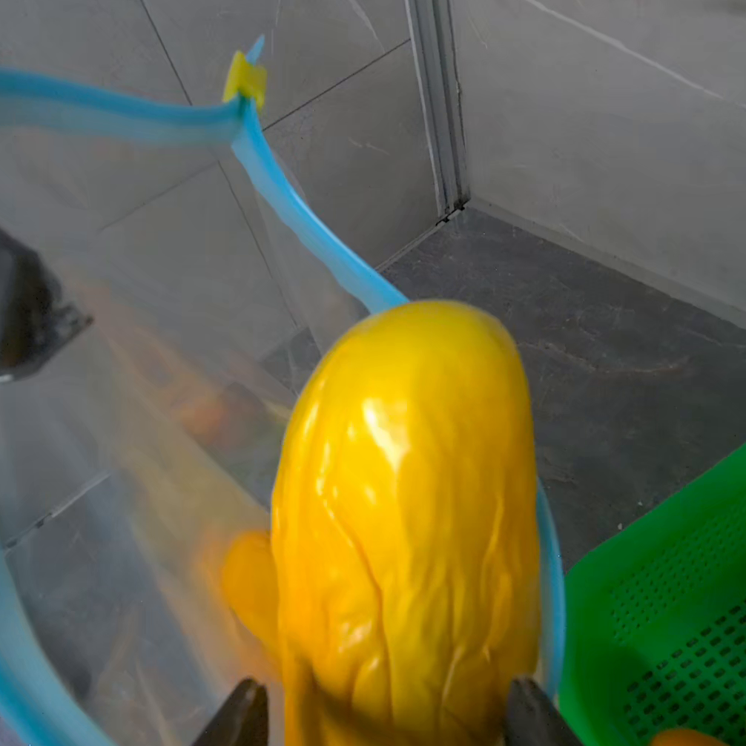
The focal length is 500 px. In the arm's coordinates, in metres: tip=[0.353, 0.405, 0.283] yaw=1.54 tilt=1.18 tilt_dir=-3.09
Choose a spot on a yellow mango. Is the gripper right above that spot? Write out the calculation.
Yellow mango: at (400, 548)
Spot straight below the gripper: (397, 700)
Gap right in the image ≈ 0.007 m
Gap up in the image ≈ 0.013 m
Image right, in the arm's axes = (cos(yaw), sin(yaw)) = (cos(1.54), sin(1.54)) = (0.031, 1.000)
Image up, in the arm's axes = (-sin(yaw), cos(yaw)) = (-1.000, 0.031)
Move = gap right * image right + gap up * image up = 0.007 * (0.031, 1.000) + 0.013 * (-1.000, 0.031) = (-0.013, 0.007) m
Target = tip + move = (0.353, 0.405) + (-0.013, 0.007) = (0.340, 0.412) m
Length of the move = sqrt((-0.013)^2 + 0.007^2) = 0.015 m
Lined up (within 0.02 m)? 0.015 < 0.02, so yes
